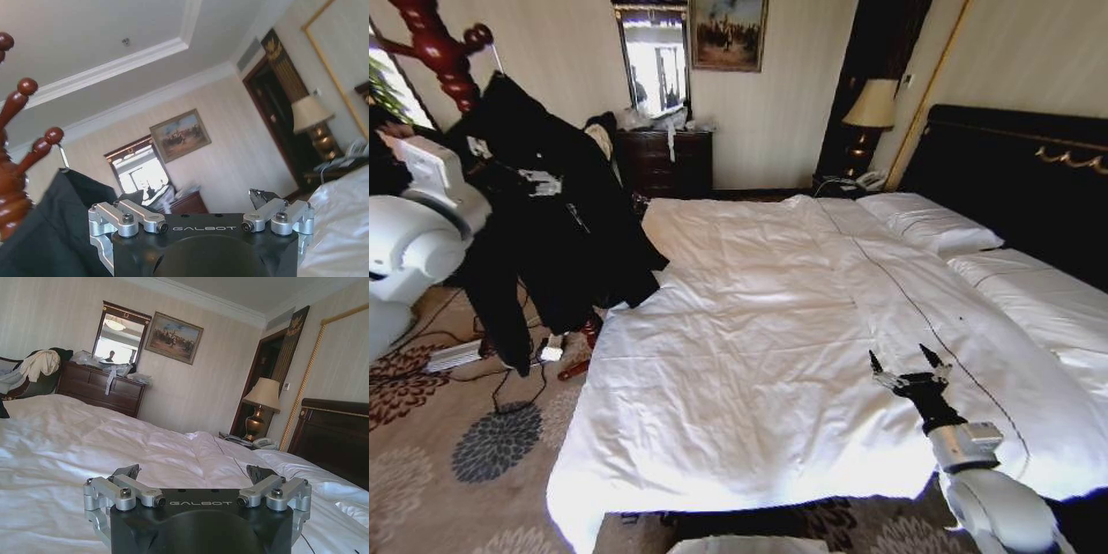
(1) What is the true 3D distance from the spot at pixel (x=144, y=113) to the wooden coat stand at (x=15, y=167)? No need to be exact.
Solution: roughly 3.3 metres
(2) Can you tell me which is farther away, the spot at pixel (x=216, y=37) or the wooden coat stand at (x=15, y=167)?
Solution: The spot at pixel (x=216, y=37) is further away.
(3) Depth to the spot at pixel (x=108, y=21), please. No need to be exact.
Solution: About 2.0 metres.
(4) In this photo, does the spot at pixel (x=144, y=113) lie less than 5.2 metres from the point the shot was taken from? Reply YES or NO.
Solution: YES.
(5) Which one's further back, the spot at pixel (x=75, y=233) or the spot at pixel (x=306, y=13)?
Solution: The spot at pixel (x=306, y=13) sits farther back.
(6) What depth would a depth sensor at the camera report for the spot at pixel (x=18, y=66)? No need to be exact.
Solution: 2.0 metres, roughly.
